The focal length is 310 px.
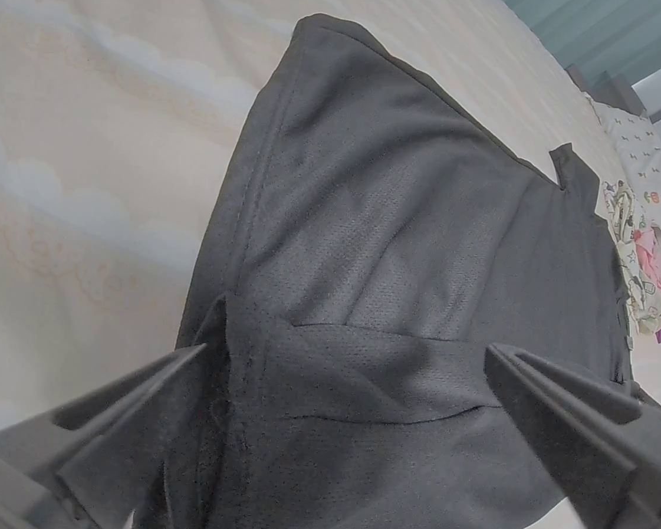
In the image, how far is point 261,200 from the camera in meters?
0.122

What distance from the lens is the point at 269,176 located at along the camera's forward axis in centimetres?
12.5

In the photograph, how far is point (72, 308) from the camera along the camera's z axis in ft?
0.276

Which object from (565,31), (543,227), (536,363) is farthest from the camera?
(565,31)

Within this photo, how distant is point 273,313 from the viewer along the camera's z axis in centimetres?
11.5

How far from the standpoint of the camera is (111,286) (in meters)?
0.093

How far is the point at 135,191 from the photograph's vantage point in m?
0.102

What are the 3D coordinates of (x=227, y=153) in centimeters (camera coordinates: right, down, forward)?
(-4.5, -4.7, 12.3)

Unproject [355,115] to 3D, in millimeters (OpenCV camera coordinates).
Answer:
(14, -82, 156)

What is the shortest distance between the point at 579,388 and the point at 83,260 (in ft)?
0.491

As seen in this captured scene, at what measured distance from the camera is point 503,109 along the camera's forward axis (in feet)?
1.023

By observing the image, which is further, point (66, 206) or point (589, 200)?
point (589, 200)

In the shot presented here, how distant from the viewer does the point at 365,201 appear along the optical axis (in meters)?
0.146

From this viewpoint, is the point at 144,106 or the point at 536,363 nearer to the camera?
the point at 536,363

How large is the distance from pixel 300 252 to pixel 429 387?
3.59 inches

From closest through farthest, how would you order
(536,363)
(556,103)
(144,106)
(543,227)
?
(536,363), (144,106), (543,227), (556,103)

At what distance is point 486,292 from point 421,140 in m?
0.106

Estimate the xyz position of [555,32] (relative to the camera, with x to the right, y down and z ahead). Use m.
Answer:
(1.160, -1.131, 1.028)

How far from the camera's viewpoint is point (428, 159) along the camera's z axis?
18.0 cm

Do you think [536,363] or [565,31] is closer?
[536,363]

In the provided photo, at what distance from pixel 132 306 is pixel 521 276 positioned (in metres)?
0.238

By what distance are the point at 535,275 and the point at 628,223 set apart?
0.527 m

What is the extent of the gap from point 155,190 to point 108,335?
0.055 meters
